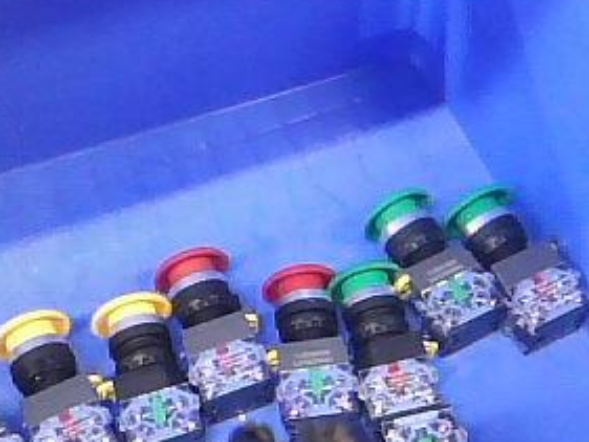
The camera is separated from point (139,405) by 44.7 cm.
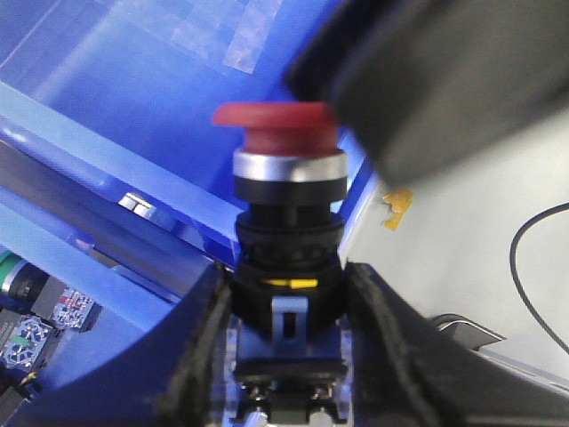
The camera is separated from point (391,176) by 10.2 cm.
